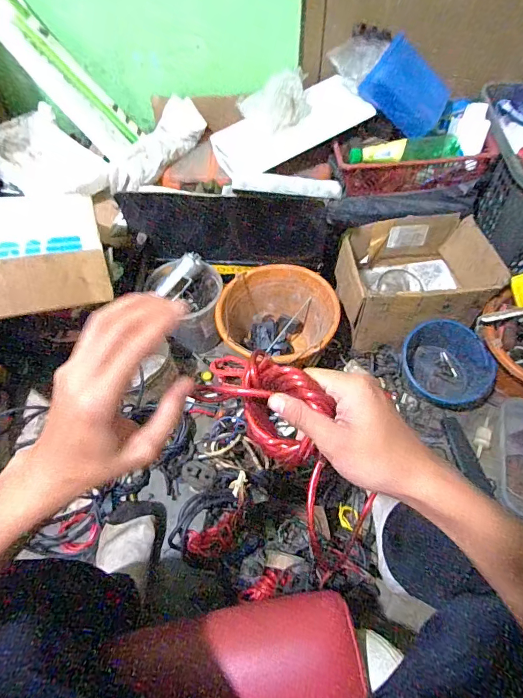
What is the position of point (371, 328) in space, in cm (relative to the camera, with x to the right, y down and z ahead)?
(24.4, -4.5, 88.7)

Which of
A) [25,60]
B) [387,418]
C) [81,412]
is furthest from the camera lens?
[25,60]

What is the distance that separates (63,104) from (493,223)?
0.985 metres

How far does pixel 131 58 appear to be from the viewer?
0.915 metres

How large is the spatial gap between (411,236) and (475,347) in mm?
290

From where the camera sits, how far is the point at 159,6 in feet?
2.736

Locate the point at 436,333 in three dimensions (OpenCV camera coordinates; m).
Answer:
(0.388, -0.034, 0.891)

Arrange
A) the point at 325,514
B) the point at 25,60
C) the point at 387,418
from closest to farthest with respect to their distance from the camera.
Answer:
the point at 387,418 < the point at 325,514 < the point at 25,60

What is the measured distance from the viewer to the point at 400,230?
0.917 m

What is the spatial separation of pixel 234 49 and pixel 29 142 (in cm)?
52.0

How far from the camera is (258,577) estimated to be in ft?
2.179

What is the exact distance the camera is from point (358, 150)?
85.2 cm

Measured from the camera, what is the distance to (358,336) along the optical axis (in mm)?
915

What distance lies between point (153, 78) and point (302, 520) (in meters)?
1.024

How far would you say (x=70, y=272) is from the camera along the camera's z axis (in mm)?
690

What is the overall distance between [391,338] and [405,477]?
2.244 feet

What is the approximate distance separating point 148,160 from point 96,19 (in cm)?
31.0

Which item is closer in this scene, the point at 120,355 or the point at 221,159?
the point at 120,355

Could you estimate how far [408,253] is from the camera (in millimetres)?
978

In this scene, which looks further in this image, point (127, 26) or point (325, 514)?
point (127, 26)

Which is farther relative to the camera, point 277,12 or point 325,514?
point 277,12

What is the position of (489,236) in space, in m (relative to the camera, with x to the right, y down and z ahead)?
(0.522, -0.258, 0.920)

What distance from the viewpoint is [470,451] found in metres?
0.819
